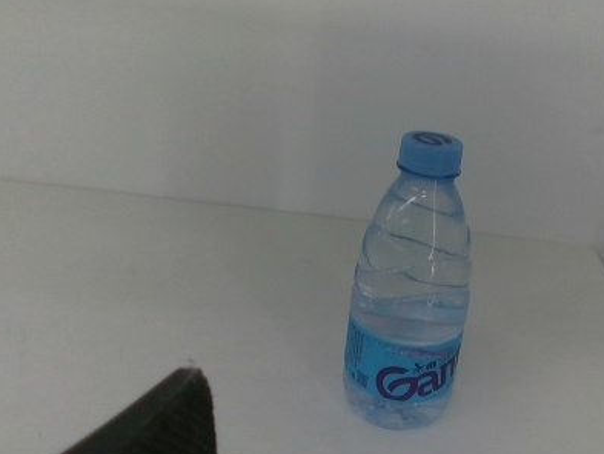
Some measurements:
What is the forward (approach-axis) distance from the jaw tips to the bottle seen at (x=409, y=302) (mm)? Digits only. 223
